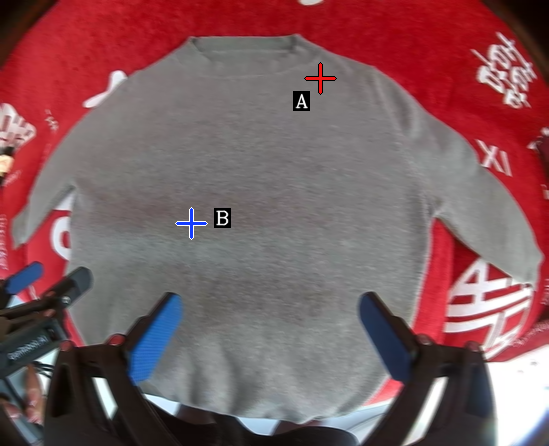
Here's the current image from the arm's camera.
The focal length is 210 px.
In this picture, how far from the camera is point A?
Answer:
about 19 centimeters
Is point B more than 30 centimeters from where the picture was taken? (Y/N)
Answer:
N
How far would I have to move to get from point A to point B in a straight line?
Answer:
about 21 centimeters
